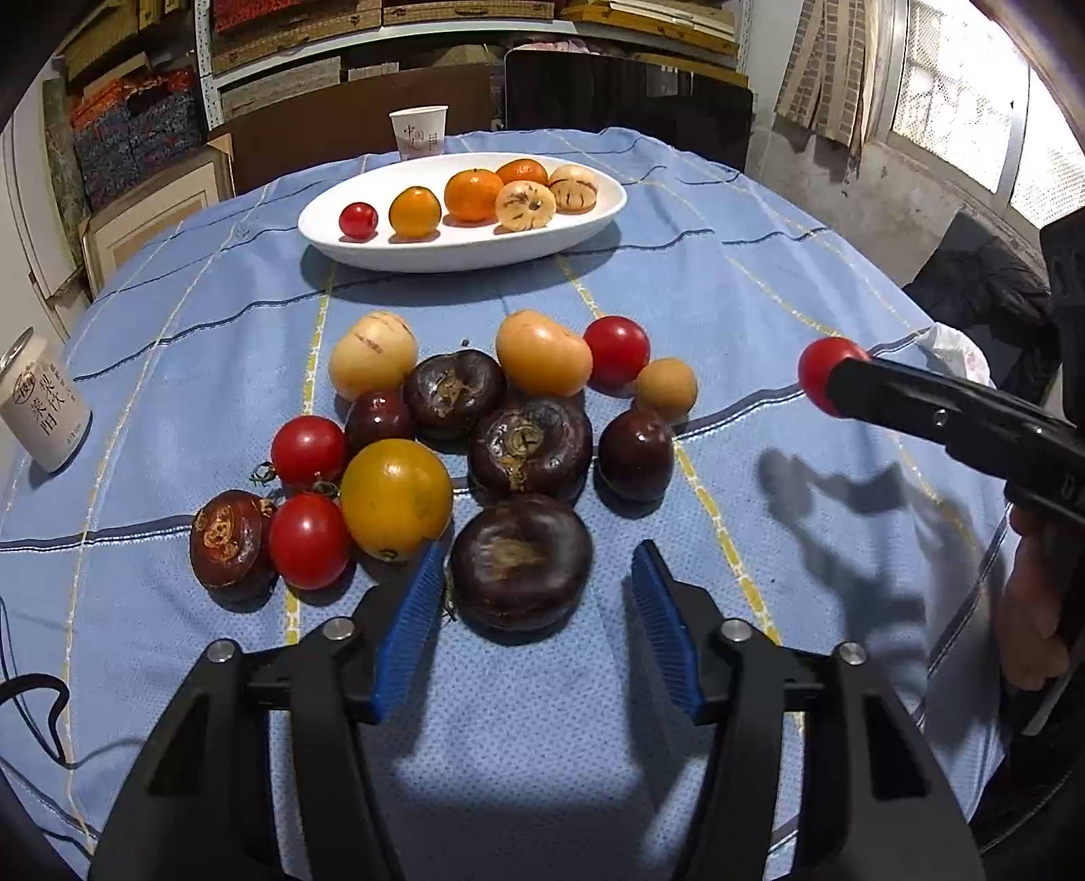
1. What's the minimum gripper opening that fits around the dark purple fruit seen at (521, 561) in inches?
1.6 in
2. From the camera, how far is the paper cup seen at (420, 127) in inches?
14.7 in
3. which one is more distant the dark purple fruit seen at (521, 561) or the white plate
the white plate
